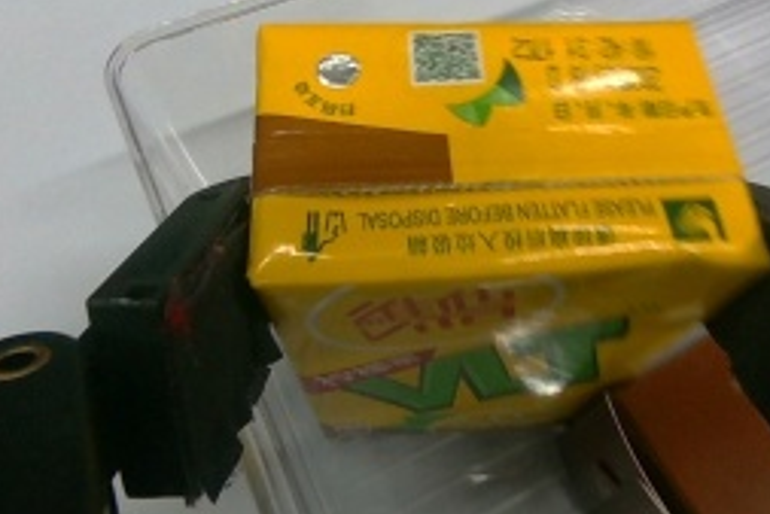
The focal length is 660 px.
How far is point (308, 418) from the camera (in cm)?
17.8
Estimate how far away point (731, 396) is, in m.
0.12
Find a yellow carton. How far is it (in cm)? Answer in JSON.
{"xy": [506, 229], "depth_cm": 7.5}
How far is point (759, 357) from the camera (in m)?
0.08
